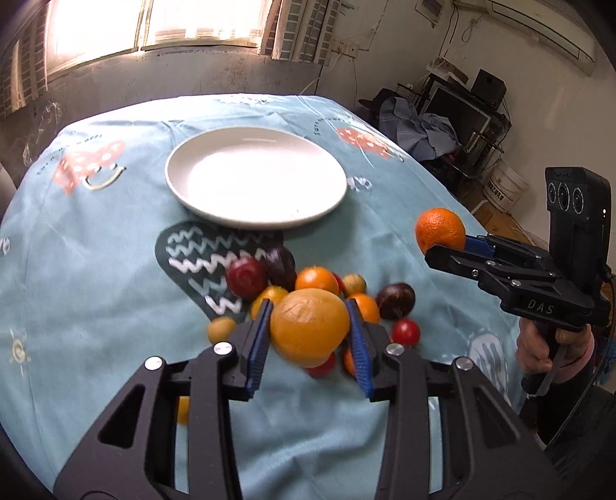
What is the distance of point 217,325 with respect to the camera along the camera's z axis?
170mm

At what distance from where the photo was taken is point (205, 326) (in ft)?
0.60

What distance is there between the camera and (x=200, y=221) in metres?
0.25

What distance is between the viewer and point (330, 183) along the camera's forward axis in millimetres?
338

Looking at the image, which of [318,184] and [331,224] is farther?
[318,184]

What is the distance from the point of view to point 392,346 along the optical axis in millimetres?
78

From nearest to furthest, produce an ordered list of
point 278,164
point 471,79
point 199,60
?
point 278,164 → point 199,60 → point 471,79

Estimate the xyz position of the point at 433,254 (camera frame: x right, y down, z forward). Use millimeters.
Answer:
(88, 8, 150)

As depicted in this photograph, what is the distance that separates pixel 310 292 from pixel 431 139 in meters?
1.19

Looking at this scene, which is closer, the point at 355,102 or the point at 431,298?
the point at 431,298

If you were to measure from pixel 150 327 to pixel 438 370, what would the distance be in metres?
0.21

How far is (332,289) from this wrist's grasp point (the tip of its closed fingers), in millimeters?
67

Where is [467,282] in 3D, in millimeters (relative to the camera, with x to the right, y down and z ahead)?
(236, 56, 290)

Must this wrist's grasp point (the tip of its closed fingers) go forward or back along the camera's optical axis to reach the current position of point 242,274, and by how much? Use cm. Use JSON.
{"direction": "forward", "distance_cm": 6.3}

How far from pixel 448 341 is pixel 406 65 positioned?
64.12 inches

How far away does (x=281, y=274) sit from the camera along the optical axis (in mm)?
204

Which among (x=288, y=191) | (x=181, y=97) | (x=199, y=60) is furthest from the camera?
(x=199, y=60)

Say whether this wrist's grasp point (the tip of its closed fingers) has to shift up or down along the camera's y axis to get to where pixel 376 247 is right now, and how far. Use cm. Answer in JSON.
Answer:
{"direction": "up", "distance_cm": 3.1}

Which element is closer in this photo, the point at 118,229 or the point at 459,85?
the point at 118,229

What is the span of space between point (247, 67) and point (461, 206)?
1.04 meters

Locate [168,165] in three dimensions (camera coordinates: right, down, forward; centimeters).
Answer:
(-18.0, -10.2, 25.6)

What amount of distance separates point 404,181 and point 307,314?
40.9 cm

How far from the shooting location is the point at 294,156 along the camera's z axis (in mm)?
382

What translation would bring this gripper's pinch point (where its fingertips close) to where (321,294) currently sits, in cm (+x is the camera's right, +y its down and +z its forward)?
(0.6, -1.2, -2.5)

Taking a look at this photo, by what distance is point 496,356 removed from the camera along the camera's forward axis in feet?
0.68

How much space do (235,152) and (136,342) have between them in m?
0.31

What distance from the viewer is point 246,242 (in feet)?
0.82
